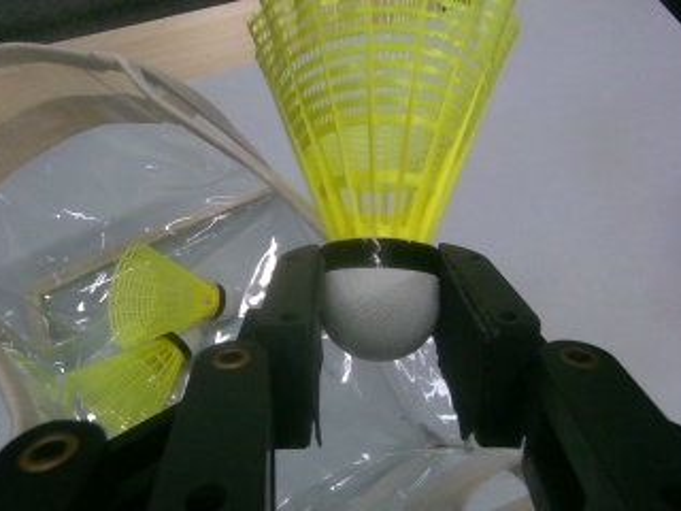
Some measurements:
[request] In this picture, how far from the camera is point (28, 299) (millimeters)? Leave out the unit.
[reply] 322
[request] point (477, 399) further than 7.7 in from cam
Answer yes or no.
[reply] no
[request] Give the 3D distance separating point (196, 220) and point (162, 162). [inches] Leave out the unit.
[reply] 2.5
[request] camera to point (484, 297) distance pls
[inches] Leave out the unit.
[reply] 3.3
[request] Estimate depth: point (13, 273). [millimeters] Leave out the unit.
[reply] 328
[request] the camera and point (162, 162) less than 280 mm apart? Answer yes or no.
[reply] no
